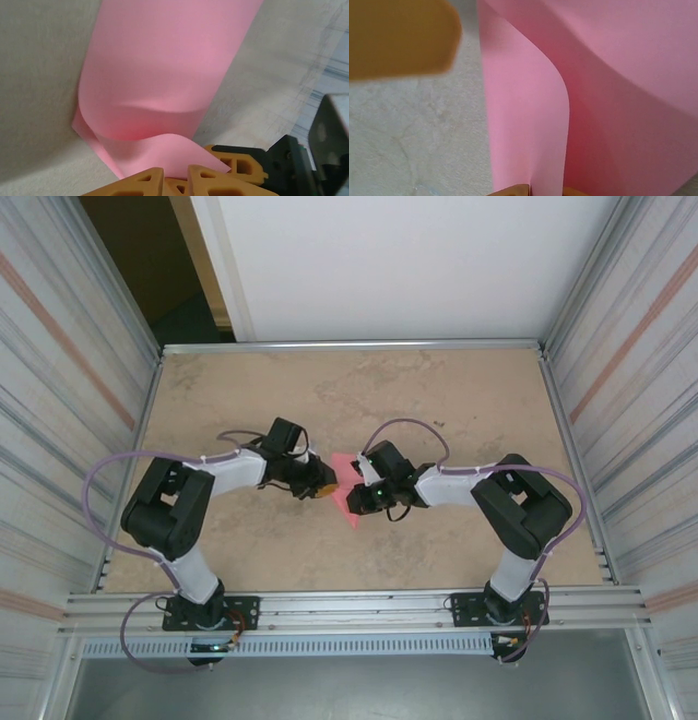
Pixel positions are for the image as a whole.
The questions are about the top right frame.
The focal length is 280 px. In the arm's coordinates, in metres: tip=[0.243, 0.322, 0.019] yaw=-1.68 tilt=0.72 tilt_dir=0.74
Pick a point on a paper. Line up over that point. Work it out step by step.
Paper: pixel (648, 68)
Where the gripper would land: (549, 187)
Offset right in the picture ≈ 0.035 m
Offset up in the picture ≈ 0.041 m
Picture right, in the arm's axes = (cos(yaw), sin(yaw)) = (cos(-1.68), sin(-1.68)) = (-0.109, -0.994)
Picture up, in the arm's axes = (-sin(yaw), cos(yaw)) = (0.994, -0.109)
Move = offset right × picture right + offset up × picture up = 0.035 × (-0.109, -0.994) + 0.041 × (0.994, -0.109) = (0.037, -0.039) m
Target = tip + move = (0.243, 0.322) + (0.037, -0.039) = (0.280, 0.283) m
Length of the move = √(0.037² + (-0.039)²) = 0.054 m
Lined up before moving (within 0.02 m)? 0.054 ≥ 0.02, so no
